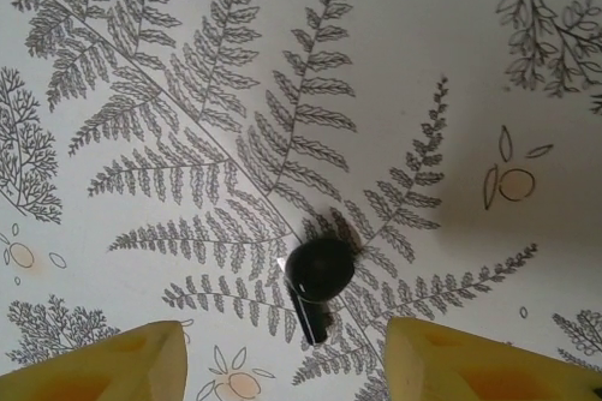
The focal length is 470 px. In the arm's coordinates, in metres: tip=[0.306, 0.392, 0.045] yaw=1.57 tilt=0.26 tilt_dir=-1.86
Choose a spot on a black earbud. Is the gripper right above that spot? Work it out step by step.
Black earbud: at (320, 267)
Spot straight below the gripper: (306, 279)
Gap right in the picture ≈ 0.003 m
Gap up in the picture ≈ 0.002 m
Picture right, in the arm's axes = (cos(yaw), sin(yaw)) = (cos(1.57), sin(1.57)) = (0.001, 1.000)
Picture up, in the arm's axes = (-sin(yaw), cos(yaw)) = (-1.000, 0.001)
Move = gap right * picture right + gap up * picture up = 0.003 * (0.001, 1.000) + 0.002 * (-1.000, 0.001) = (-0.002, 0.003) m
Target = tip + move = (0.306, 0.392) + (-0.002, 0.003) = (0.304, 0.395) m
Distance to move = sqrt((-0.002)^2 + 0.003^2) = 0.004 m
Lined up (within 0.02 m)? 0.004 < 0.02, so yes
